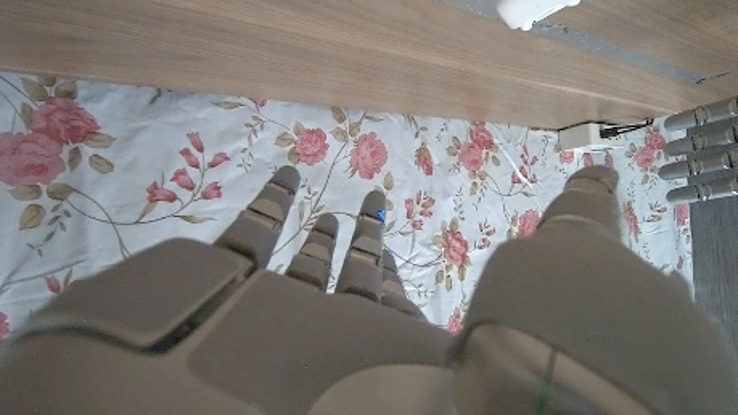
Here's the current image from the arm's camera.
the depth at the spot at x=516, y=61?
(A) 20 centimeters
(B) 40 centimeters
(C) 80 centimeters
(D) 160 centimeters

B

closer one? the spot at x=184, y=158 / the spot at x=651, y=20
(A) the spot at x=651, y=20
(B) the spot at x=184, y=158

A

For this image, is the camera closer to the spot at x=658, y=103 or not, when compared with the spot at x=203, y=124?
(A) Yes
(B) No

B

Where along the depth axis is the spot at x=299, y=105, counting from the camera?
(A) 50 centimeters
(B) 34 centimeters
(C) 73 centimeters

A

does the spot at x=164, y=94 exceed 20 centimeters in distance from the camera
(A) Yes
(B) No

A

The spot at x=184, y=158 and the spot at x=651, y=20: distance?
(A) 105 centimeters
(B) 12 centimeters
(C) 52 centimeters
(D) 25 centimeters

C

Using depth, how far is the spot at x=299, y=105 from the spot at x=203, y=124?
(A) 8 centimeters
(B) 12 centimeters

B

